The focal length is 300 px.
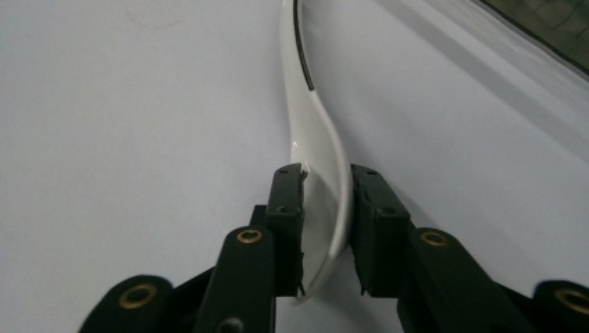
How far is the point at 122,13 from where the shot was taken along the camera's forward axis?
0.493 feet

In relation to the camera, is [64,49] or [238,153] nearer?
[238,153]

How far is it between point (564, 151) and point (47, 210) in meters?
0.204

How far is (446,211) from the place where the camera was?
0.110m

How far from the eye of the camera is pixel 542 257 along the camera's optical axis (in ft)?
0.337

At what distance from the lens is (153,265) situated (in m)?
0.112

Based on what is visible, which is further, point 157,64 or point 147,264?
point 157,64

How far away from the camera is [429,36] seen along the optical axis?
133mm

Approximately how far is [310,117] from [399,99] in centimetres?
4.7

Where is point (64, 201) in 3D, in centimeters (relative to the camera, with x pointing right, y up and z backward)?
(-9.4, -1.5, -12.3)

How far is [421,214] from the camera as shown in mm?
110

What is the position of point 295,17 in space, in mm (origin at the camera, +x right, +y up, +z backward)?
(0, 69, -139)

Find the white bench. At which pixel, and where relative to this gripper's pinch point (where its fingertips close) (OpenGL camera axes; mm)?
(139, 139), offset (-75, 18, -16)

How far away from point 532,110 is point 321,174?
9.4 cm

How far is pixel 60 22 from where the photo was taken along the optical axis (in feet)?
0.498

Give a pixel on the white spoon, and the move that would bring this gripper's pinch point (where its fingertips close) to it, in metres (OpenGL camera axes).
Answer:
[316, 146], offset (-0.002, 0.013, 0.017)

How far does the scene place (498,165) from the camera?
0.372 feet

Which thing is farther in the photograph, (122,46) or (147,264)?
(122,46)

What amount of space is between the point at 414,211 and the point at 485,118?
4.9 cm
